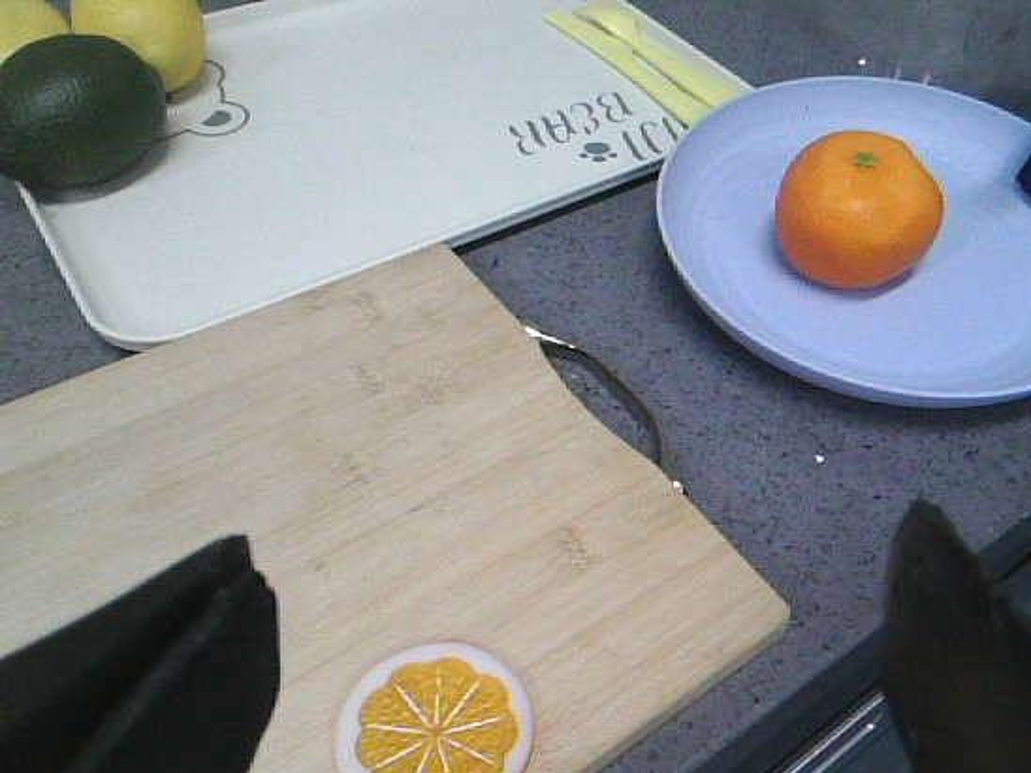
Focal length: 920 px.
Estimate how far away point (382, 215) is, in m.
0.465
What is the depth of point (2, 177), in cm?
47.0
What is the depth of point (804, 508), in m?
0.362
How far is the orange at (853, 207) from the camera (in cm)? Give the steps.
Physical size ≈ 7.4 cm
Endpoints: (799, 154), (911, 265)
Size in pixels = √((911 − 799)² + (265 − 154)²) = 158 px
Depth = focal length × physical size ÷ size in pixels = 920 × 7.4 ÷ 158 = 43.1 cm
